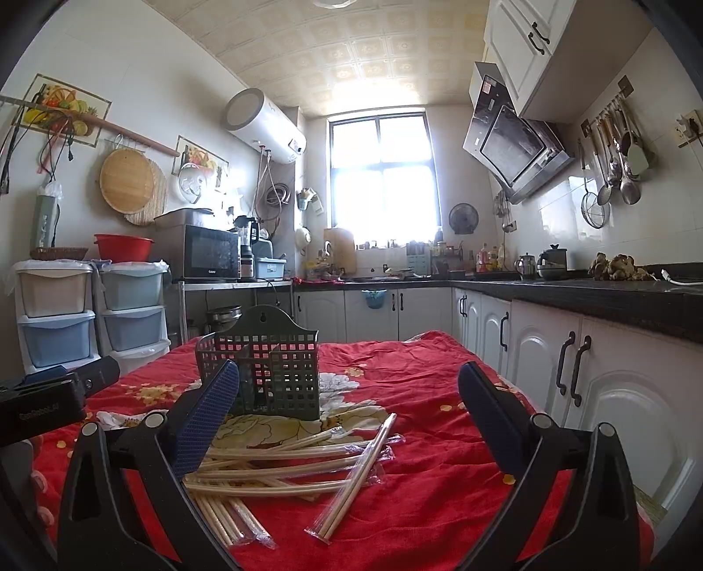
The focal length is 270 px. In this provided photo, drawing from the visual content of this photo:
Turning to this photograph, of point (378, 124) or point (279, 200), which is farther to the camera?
point (378, 124)

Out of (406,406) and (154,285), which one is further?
(154,285)

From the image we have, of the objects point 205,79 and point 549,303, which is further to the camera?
point 205,79

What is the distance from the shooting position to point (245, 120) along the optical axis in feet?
5.361

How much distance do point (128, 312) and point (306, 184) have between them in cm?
233.4

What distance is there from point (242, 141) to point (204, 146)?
44.8 cm

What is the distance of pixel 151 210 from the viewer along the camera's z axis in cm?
117.4

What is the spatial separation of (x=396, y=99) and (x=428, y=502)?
3214 mm

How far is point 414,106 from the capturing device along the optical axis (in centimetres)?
250.9

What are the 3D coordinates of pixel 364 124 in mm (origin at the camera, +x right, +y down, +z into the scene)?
(178, -1935, 2758)

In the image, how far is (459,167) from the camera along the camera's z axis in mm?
2397

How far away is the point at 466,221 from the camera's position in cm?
234.9

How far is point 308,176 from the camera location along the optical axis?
2761 millimetres

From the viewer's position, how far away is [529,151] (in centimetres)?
109.4

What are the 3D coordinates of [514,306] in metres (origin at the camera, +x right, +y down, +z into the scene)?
(0.496, 0.053, 0.698)

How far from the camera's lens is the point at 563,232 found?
1087 mm

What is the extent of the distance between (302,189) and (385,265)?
3.740 ft

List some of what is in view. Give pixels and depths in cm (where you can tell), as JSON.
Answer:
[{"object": "red flowered cloth", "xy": [422, 496], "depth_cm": 17.8}, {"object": "dark green perforated utensil basket", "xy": [268, 373], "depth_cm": 34.3}, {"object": "black counter", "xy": [622, 298]}]
